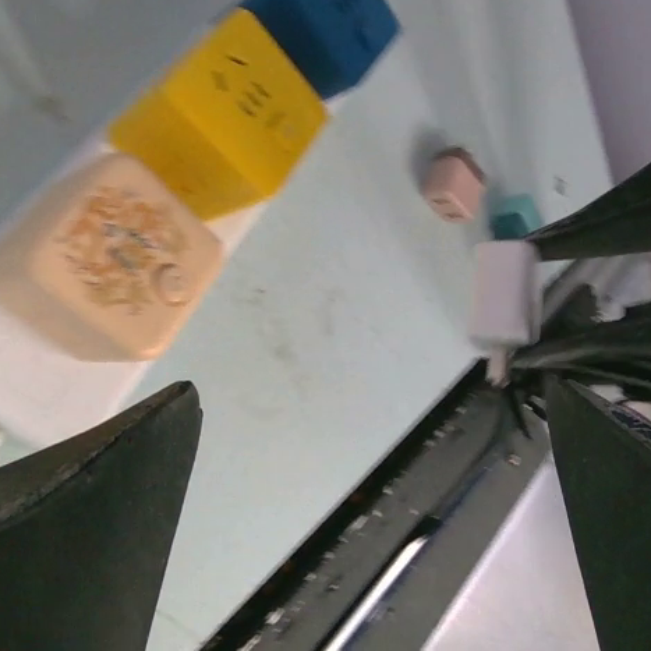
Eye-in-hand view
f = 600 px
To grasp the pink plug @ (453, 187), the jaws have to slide right.
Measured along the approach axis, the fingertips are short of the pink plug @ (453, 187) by 28.4 cm.
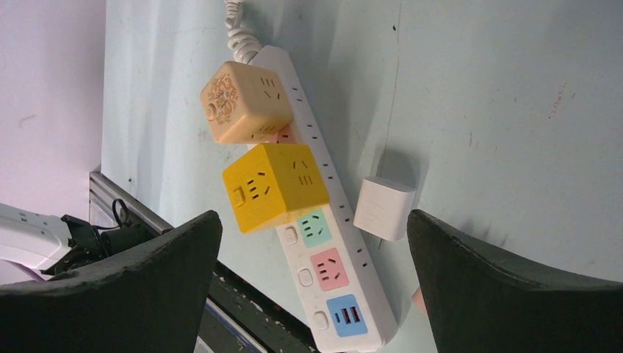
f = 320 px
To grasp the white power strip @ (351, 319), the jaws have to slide right.
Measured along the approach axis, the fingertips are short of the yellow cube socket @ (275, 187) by 6.5 cm.
